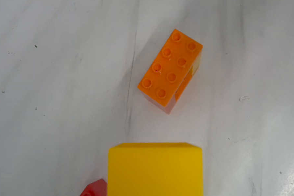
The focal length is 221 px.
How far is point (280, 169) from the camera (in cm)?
22.9
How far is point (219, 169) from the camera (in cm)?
23.6
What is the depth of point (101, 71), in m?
0.271
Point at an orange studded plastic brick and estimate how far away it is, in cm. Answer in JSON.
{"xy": [169, 66], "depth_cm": 20.1}
